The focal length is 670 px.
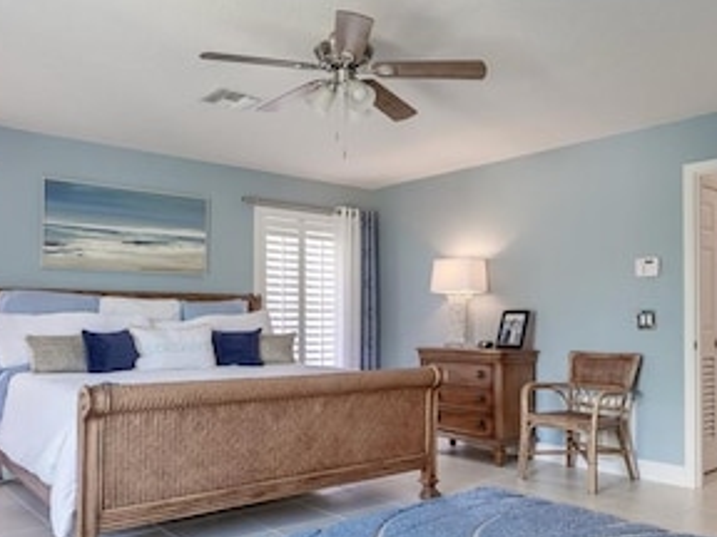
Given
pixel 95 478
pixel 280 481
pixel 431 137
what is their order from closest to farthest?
pixel 95 478 → pixel 280 481 → pixel 431 137

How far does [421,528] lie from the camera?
3.26 m

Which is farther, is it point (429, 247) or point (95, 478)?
point (429, 247)

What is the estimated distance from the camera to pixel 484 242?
18.8 feet

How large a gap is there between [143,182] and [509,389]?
3260 millimetres

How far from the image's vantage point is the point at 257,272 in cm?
595

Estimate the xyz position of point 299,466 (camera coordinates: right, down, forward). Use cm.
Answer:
(-30, 104, 346)

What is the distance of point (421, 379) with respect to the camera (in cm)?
397

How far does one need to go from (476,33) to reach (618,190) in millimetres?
2154

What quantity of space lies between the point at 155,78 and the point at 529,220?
2991 mm

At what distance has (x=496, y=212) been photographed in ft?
18.5

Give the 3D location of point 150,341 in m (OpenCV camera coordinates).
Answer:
(-1.38, 0.51, 4.59)

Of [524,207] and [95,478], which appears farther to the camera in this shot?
[524,207]

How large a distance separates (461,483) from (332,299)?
2.57 metres

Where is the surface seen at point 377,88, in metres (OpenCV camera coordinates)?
(0.10, -0.80, 3.09)

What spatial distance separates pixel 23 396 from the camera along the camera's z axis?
12.1 ft

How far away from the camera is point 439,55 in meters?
3.40

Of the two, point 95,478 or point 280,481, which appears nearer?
point 95,478

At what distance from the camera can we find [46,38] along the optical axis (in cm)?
336

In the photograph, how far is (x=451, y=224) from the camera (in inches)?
237

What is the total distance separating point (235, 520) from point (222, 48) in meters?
2.43

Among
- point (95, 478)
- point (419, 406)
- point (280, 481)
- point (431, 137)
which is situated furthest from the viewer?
point (431, 137)

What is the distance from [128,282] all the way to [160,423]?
2.53 meters
